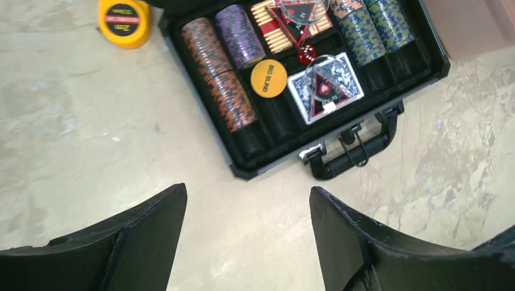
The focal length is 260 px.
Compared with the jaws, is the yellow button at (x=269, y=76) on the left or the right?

right

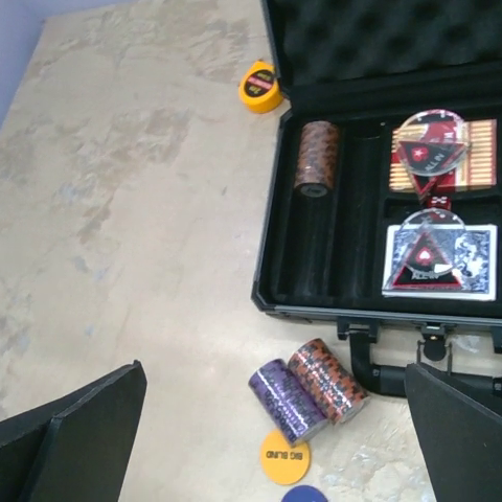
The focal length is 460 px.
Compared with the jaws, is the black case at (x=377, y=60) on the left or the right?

right

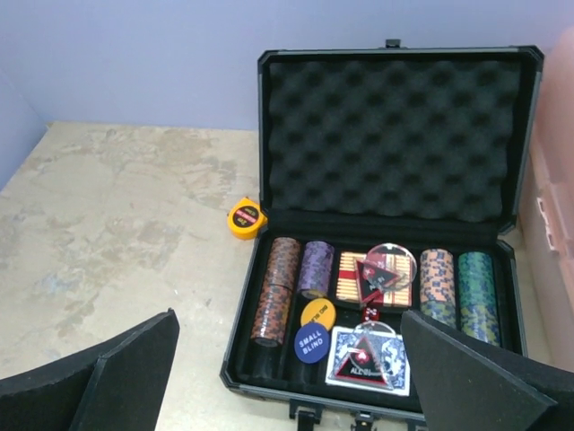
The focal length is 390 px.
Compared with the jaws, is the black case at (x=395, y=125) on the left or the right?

right

